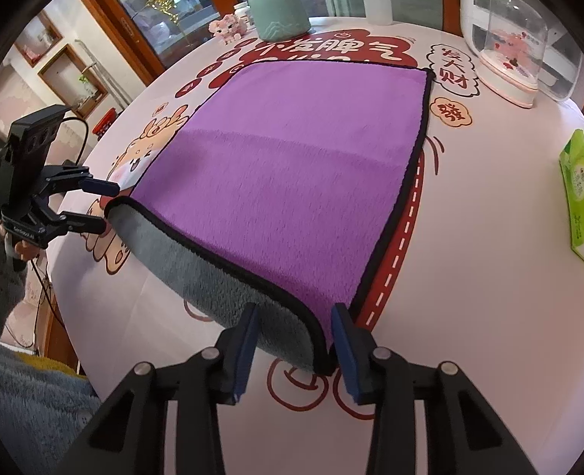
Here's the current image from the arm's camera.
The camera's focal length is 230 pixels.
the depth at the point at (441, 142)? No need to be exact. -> 17 centimetres
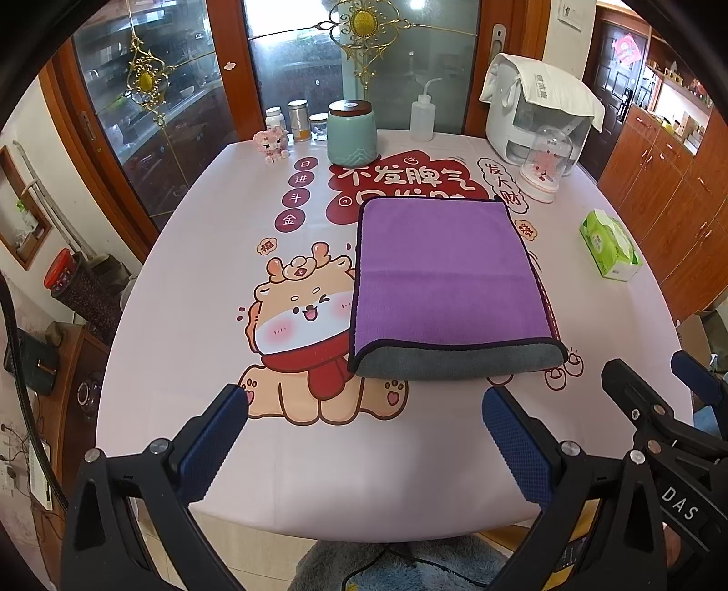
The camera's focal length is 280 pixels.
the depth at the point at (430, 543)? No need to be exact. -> 23 centimetres
